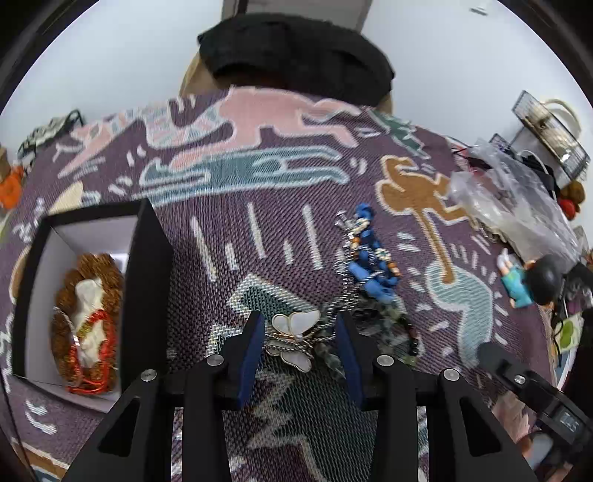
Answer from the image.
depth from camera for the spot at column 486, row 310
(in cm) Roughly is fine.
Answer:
It's roughly 18cm from the lens.
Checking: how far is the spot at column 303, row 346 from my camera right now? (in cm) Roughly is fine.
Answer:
It's roughly 13cm from the lens.
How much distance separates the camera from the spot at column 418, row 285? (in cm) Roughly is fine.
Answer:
18cm.
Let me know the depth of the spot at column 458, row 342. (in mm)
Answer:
About 161mm from the camera.
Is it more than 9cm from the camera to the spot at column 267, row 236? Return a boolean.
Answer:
True
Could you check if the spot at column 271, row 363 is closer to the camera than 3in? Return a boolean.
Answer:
False
